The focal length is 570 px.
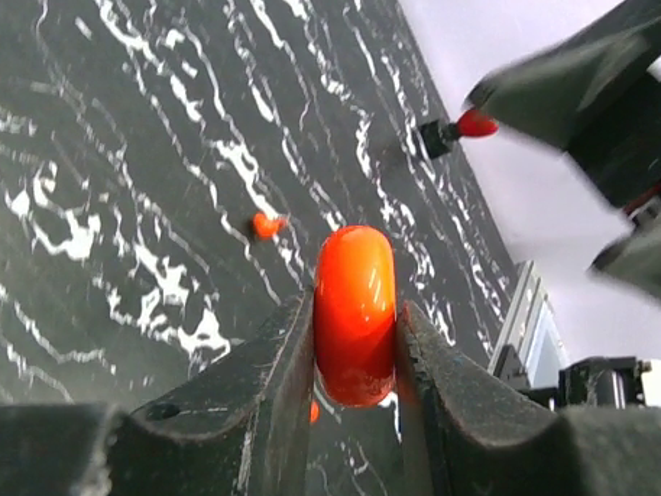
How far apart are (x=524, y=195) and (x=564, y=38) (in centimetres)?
20.3

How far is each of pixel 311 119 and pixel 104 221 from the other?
215 millimetres

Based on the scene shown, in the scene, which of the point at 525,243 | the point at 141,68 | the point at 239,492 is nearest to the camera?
the point at 239,492

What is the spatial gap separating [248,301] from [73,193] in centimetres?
11.7

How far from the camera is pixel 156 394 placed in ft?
0.920

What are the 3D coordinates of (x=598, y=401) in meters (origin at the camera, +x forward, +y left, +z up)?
(0.495, -0.240, -0.138)

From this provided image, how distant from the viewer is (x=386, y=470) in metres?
0.412

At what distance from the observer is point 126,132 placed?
0.306m

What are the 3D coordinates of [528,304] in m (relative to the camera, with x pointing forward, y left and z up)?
(0.756, -0.269, -0.077)

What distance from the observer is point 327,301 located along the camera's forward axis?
5.32 inches

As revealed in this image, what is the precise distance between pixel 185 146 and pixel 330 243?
21.6 centimetres

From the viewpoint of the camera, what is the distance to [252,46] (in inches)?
16.31

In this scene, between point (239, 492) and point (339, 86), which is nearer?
point (239, 492)

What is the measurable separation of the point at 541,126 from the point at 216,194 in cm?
20.2

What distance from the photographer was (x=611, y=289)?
30.09 inches

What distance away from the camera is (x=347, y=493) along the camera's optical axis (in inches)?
14.62

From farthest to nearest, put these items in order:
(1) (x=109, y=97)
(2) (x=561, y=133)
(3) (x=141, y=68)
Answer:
1. (3) (x=141, y=68)
2. (1) (x=109, y=97)
3. (2) (x=561, y=133)

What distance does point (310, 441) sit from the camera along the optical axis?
35.6 centimetres

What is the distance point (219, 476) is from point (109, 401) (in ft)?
0.757

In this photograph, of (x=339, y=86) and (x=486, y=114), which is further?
(x=339, y=86)

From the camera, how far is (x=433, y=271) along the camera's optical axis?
1.815 ft

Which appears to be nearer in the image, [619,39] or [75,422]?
[75,422]

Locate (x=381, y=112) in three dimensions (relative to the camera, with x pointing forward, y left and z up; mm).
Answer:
(554, -50, 133)
